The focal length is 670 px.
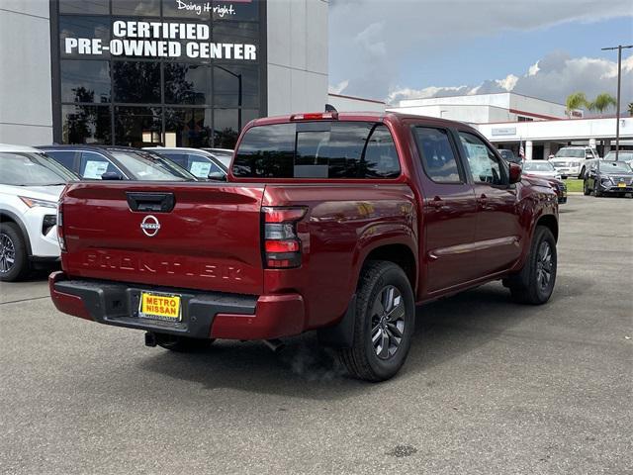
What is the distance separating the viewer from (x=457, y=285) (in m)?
5.55

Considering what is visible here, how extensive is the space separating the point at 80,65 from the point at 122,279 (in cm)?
1770

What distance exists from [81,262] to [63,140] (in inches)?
669

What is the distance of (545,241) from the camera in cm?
711

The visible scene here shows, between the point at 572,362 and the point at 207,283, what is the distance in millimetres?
2833

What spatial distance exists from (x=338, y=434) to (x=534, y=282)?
3.83 metres

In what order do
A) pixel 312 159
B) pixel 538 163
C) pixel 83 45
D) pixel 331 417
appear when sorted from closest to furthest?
pixel 331 417 < pixel 312 159 < pixel 83 45 < pixel 538 163

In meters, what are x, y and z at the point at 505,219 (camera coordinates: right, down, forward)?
(1.75, -0.17, 6.21)

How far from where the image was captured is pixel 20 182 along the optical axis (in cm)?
880

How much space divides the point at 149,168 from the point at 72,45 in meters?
11.8

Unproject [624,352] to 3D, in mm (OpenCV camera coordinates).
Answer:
(2419, 905, 5270)

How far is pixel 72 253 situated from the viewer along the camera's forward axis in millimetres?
4480

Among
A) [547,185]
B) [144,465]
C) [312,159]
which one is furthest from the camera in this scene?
[547,185]

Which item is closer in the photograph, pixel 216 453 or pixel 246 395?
pixel 216 453

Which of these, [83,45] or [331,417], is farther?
[83,45]

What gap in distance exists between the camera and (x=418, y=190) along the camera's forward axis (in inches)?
196

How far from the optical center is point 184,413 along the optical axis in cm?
402

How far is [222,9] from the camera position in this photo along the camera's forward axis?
21.3m

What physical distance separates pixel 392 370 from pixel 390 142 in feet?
5.56

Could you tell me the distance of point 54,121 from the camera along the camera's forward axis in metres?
19.8

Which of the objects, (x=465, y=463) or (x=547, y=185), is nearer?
(x=465, y=463)

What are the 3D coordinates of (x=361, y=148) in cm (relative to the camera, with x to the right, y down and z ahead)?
(35, -68, 518)

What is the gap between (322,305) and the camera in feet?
13.0
